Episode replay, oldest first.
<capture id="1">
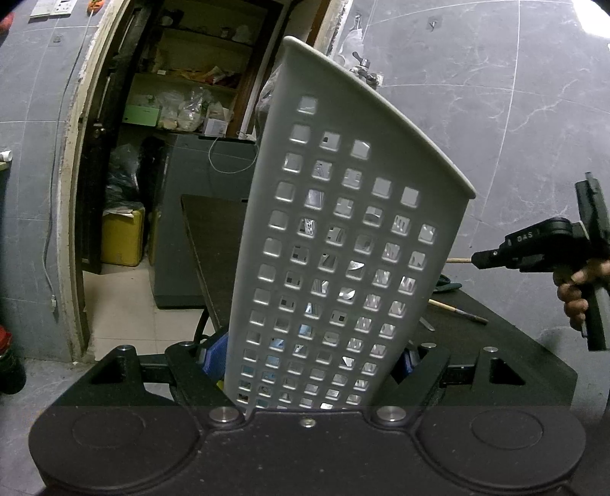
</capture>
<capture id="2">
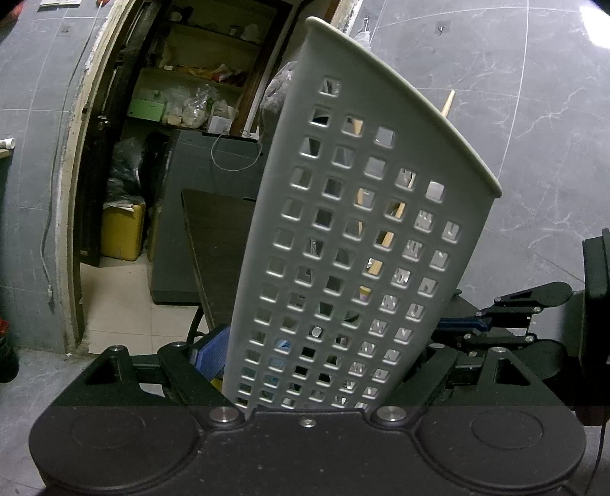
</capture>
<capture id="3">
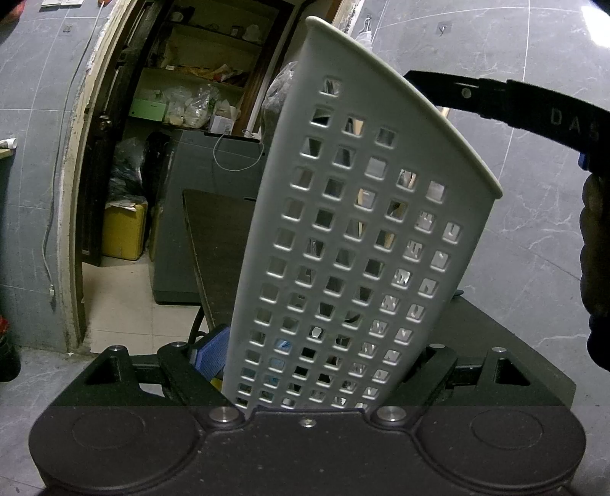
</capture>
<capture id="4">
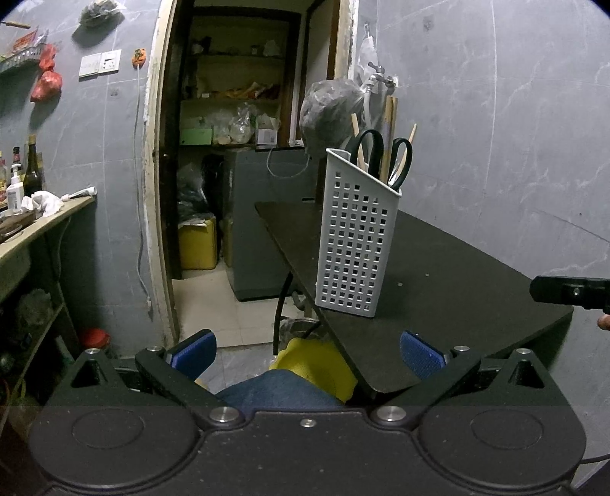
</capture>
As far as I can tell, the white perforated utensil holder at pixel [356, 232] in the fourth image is 301 millimeters from the camera.
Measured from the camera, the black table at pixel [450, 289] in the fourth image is 426 millimeters away.
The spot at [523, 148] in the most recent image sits 476 millimeters from the camera.
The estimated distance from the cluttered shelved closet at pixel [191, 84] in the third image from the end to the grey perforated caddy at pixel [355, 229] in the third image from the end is 2153 millimeters.
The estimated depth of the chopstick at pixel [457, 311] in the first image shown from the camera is 400 millimeters.
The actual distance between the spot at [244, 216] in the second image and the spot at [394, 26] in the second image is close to 887 millimeters.
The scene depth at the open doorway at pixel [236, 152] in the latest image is 1374 millimeters.
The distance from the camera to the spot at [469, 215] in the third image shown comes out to 76 millimeters.
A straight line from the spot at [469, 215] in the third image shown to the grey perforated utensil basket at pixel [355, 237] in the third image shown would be 37 millimeters long.
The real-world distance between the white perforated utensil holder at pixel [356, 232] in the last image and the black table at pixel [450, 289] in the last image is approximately 234 millimeters.
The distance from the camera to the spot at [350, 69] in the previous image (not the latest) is 63 millimeters.
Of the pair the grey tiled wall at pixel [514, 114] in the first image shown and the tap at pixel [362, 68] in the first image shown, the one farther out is the tap.
